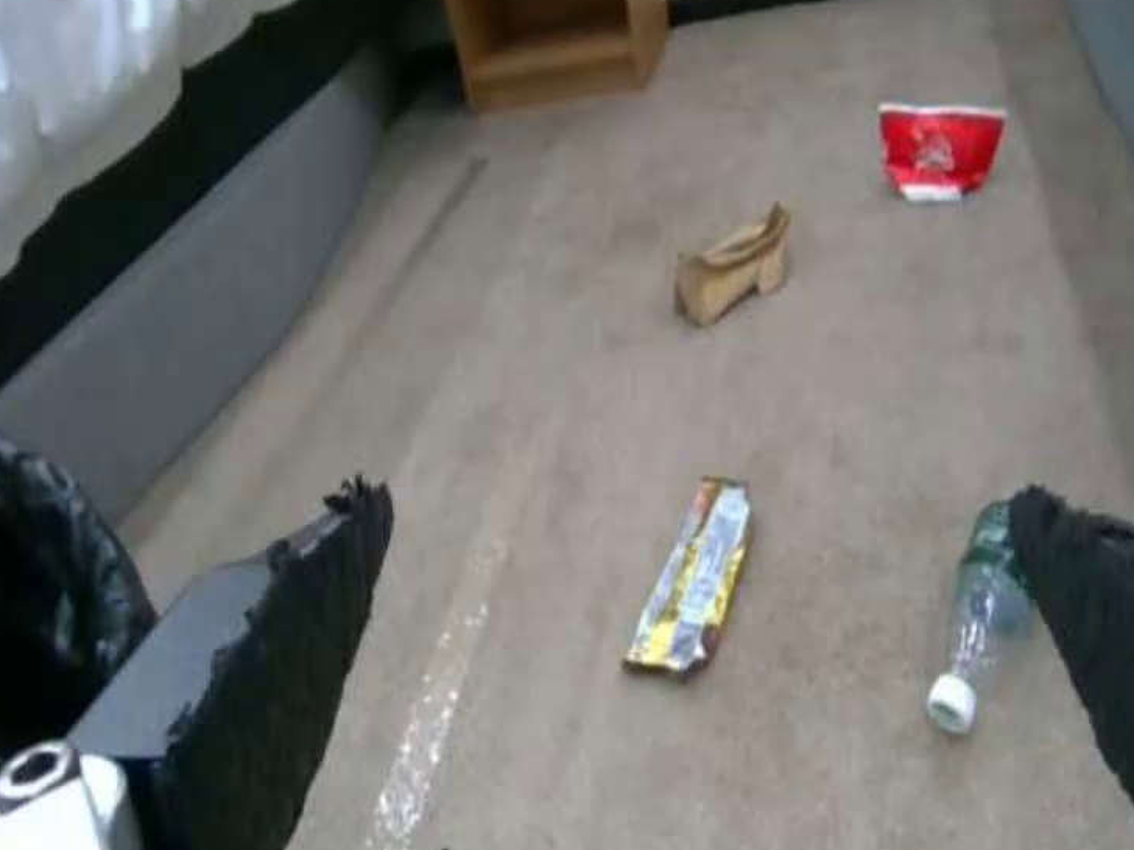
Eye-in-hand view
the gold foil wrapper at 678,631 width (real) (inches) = 2.6
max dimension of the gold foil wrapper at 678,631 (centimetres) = 18.0
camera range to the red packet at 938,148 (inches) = 41.1
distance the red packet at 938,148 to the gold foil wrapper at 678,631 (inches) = 27.7
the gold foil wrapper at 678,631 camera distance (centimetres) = 66.0
